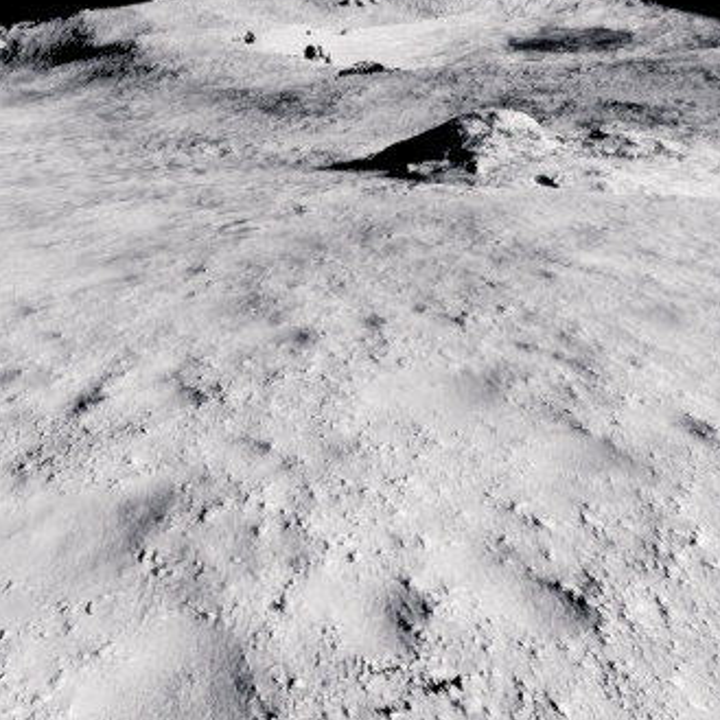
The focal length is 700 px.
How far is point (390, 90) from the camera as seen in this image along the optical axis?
70617 mm

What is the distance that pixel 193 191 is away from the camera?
80.7 feet

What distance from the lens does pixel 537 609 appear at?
4.33 metres

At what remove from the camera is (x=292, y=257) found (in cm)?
1347

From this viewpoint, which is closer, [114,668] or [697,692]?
[114,668]

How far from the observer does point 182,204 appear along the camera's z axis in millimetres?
20590

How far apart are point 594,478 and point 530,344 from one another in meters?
3.23

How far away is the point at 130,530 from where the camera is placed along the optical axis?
4.63 m

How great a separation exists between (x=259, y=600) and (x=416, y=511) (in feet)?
5.14

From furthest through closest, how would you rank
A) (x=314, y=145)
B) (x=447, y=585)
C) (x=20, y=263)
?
1. (x=314, y=145)
2. (x=20, y=263)
3. (x=447, y=585)

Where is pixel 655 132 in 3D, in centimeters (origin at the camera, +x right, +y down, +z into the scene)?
(1296, -980, 3563)

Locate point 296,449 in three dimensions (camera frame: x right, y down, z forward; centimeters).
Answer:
(-56, 79, 597)

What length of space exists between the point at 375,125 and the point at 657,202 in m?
33.8

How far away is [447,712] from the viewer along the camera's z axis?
347 cm

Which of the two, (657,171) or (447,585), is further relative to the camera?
(657,171)

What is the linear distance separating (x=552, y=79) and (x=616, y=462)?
6284 centimetres

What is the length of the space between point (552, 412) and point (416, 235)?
938cm

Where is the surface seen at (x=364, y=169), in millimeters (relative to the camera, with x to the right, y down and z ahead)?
(-35, -8093, 32908)

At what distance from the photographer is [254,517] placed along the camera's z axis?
491cm

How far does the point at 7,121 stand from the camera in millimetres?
77967

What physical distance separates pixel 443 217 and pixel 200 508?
14.5m

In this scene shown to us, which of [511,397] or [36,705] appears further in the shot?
[511,397]

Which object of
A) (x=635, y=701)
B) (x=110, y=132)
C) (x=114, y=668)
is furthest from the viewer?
(x=110, y=132)
